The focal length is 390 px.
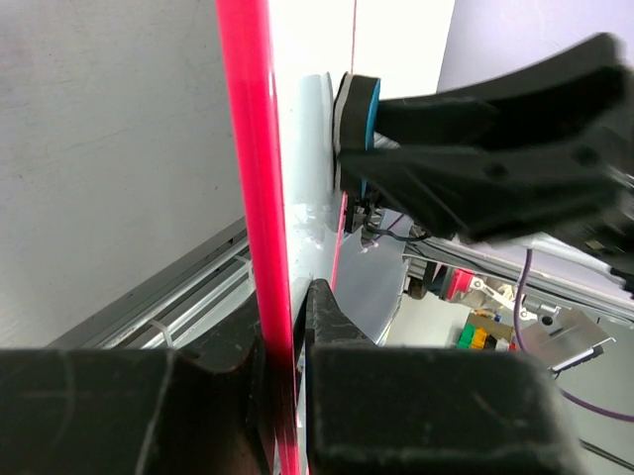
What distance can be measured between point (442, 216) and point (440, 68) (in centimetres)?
54.0

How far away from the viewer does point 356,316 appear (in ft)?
2.373

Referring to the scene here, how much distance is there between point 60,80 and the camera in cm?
16.3

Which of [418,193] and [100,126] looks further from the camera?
[418,193]

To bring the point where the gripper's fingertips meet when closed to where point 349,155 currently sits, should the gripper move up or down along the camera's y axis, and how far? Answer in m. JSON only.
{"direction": "up", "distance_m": 0.062}

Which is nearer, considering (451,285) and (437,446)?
(437,446)

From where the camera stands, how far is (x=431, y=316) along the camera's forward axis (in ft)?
9.785

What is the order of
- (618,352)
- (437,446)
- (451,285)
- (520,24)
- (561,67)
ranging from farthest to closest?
(618,352) → (451,285) → (520,24) → (561,67) → (437,446)

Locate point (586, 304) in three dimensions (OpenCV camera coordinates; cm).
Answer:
(54.7, 12.5, 75.9)

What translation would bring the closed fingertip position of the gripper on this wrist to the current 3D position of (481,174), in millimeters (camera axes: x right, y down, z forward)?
(85, -48, 30)

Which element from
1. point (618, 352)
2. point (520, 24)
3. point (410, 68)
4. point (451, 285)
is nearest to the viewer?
point (410, 68)

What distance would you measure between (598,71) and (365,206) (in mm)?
384

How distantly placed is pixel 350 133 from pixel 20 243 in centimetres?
16.1

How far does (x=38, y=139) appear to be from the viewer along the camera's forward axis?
163mm

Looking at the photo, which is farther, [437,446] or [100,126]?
[100,126]

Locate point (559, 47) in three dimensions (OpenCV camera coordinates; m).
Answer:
(0.397, -0.308, 0.612)

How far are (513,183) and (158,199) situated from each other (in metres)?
0.190

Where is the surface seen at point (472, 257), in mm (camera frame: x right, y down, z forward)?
(354, 36, 846)

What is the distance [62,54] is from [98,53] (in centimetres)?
1.6

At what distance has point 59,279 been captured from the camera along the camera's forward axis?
0.192 metres

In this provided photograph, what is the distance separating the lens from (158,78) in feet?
0.666

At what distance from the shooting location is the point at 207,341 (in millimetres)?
84

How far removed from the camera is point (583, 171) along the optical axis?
15.4 centimetres

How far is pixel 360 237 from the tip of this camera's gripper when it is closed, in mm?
440

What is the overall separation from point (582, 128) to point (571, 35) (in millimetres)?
568

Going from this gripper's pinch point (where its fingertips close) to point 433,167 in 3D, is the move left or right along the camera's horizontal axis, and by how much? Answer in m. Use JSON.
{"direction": "right", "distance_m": 0.066}

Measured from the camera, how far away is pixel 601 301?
74.5 cm
